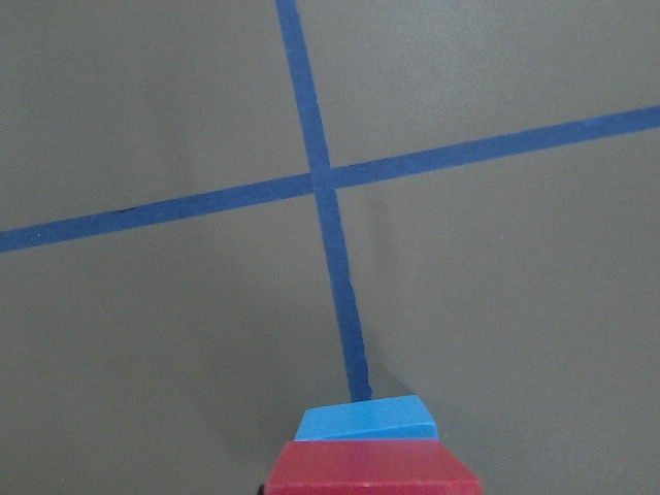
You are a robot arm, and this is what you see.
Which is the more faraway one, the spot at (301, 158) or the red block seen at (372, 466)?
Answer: spot at (301, 158)
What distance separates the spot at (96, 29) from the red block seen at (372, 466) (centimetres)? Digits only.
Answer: 23.3
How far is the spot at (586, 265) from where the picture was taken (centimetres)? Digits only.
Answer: 21.2
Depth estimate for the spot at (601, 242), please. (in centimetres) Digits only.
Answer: 21.2
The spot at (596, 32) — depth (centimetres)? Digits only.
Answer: 22.0
